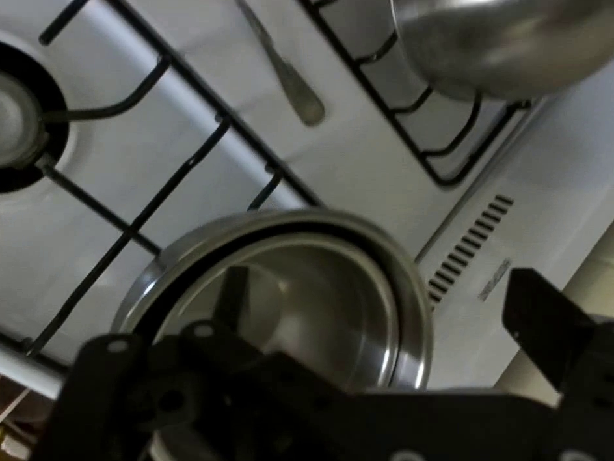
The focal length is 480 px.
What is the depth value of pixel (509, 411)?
92mm.
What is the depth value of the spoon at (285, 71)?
379mm.
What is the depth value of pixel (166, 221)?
383mm.
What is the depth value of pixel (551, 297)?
137mm.
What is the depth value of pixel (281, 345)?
313mm.
